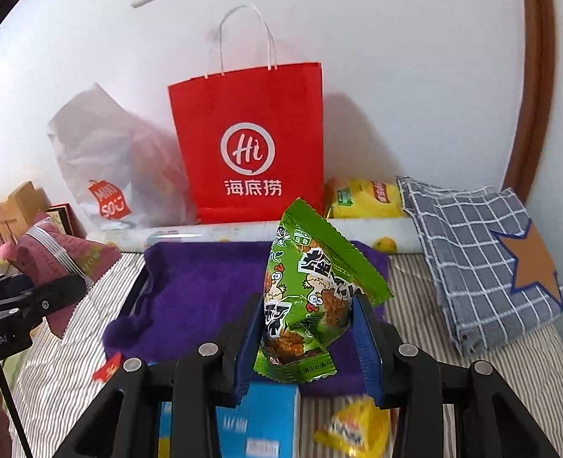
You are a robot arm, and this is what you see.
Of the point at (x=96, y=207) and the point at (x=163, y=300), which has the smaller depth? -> The point at (x=163, y=300)
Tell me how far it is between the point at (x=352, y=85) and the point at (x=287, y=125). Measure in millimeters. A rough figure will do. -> 178 mm
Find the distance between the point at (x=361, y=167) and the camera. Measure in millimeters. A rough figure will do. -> 493 mm
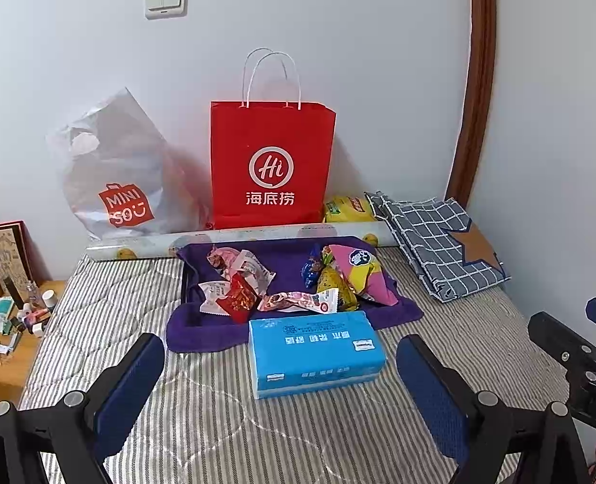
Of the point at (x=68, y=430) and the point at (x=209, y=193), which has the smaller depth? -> The point at (x=68, y=430)
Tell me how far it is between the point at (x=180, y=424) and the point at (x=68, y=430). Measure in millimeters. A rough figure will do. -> 280 mm
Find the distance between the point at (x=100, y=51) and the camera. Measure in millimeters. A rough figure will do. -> 424 mm
